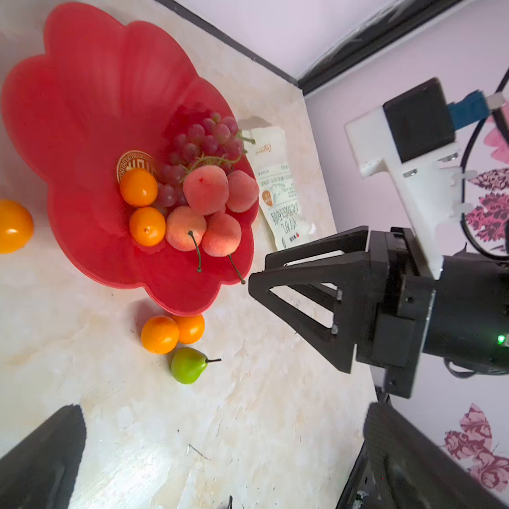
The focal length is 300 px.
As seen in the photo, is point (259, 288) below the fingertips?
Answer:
No.
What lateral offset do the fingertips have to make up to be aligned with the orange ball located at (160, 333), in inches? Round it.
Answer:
The left/right displacement of the orange ball located at (160, 333) relative to the tool tip is 2 in left.
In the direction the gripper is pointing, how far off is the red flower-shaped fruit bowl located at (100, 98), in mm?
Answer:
Moving straight along its axis, the tool tip reaches the level of the red flower-shaped fruit bowl located at (100, 98) after 241 mm.
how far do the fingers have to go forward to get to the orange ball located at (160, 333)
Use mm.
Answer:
To be level with the orange ball located at (160, 333), the gripper must still advance 136 mm.
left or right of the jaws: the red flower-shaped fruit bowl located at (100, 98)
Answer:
From the hand's current position, the red flower-shaped fruit bowl located at (100, 98) is to the left.
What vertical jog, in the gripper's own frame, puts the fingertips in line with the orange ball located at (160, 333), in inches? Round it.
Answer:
The up/down move of the end effector in its own frame that lines it up with the orange ball located at (160, 333) is 3 in down.
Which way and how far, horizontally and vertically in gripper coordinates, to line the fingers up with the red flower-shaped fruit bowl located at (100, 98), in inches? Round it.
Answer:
The in-plane displacement from the gripper axis to the red flower-shaped fruit bowl located at (100, 98) amounts to 4 in left and 3 in up.
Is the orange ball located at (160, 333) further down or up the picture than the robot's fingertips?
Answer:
The orange ball located at (160, 333) is further up in the picture.
